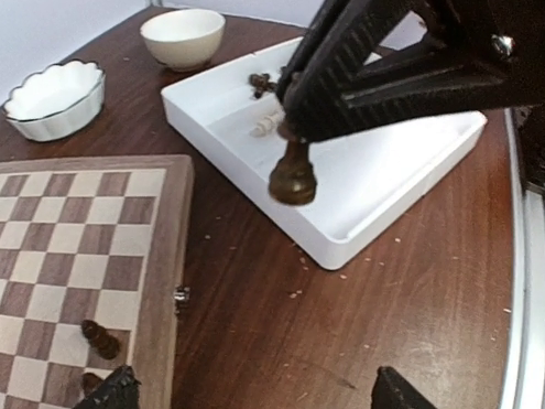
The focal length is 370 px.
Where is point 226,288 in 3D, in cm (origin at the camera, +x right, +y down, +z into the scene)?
(-3.6, 6.6, 28.4)

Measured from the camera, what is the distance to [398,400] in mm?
77

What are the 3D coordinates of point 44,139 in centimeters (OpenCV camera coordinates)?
(-27.6, -7.8, 38.7)

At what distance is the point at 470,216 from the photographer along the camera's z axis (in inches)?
13.24

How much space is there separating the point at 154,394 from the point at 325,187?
234 millimetres

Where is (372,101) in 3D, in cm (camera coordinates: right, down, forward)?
(2.8, -2.8, 9.8)

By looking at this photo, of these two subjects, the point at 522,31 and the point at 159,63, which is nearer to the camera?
the point at 522,31

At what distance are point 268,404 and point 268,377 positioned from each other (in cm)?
1.9

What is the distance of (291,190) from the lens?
117 millimetres

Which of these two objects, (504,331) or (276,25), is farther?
(276,25)

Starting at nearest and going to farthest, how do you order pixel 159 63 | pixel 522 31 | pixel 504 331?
pixel 522 31, pixel 504 331, pixel 159 63

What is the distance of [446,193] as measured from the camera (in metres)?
0.356

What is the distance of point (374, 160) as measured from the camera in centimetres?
37.7

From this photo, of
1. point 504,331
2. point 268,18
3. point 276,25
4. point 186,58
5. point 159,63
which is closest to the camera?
point 504,331

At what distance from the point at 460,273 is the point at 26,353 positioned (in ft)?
1.160

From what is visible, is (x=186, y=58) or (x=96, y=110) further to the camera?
(x=186, y=58)

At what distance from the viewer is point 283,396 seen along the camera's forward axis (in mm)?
231

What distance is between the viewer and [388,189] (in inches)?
13.85

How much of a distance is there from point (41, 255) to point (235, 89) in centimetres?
29.4

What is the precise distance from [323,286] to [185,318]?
110 mm

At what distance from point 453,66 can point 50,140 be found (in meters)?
0.444

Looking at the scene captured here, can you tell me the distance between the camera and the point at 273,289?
285 millimetres

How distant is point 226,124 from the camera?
0.409m
